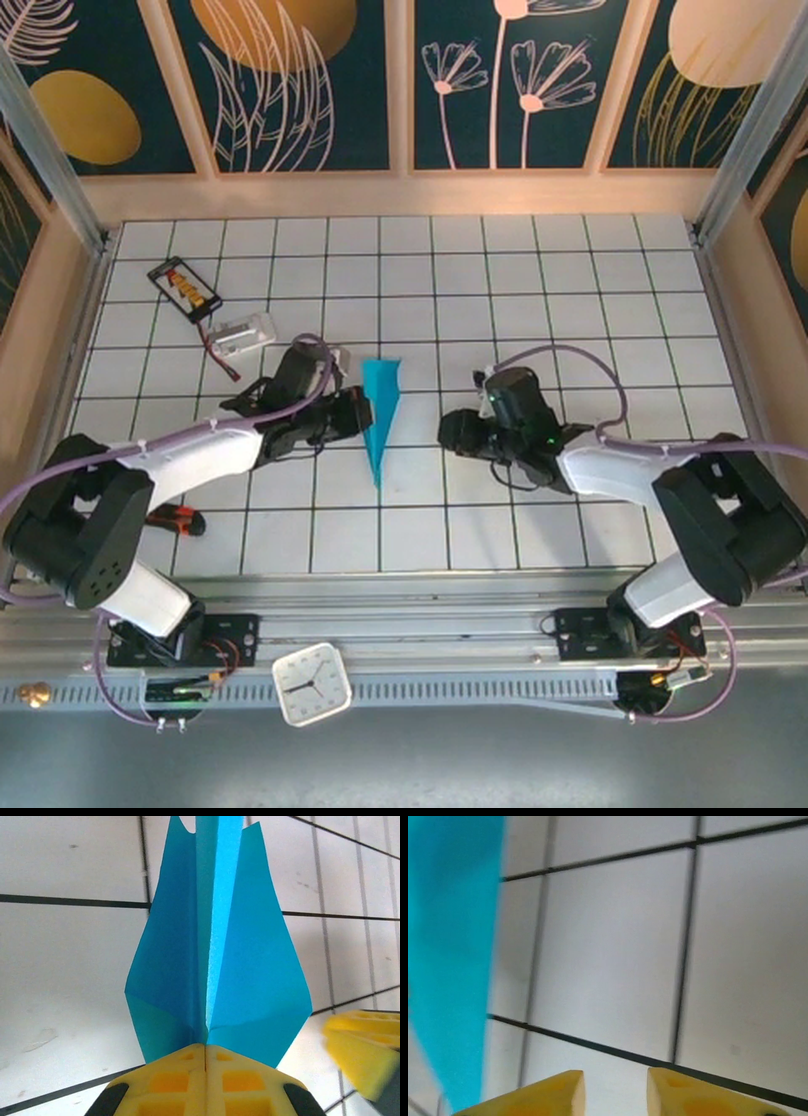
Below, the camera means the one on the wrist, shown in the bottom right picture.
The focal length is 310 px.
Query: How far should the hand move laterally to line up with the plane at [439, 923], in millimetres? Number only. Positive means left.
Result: 79
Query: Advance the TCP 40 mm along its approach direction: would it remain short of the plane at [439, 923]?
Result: Yes
